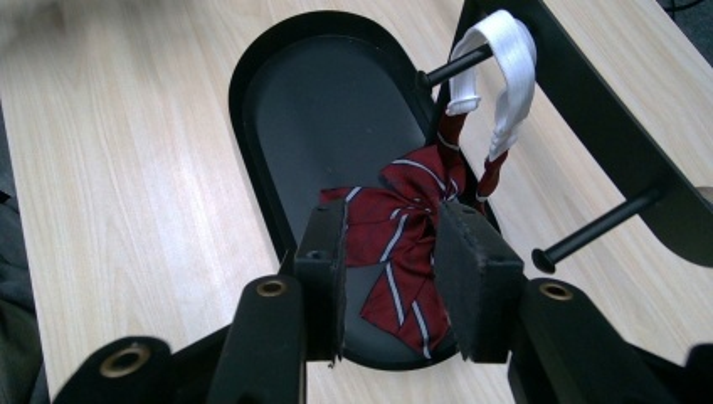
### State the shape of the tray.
The tray is an elongated oval with rounded ends.

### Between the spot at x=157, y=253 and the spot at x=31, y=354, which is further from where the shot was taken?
The spot at x=31, y=354.

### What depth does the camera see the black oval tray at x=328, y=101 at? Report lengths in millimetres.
Around 324mm.

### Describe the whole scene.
A black gripper reaches over a light wood-grain surface toward a dark red bow with pale stripes. The bow hangs by a white strap from a peg on a black stand, and its lower part is over a black tray. Some dark material is visible beyond the left edge of the surface.

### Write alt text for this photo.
Black gripper jaws on either side of a striped dark red bow hanging from a black stand by a white strap.

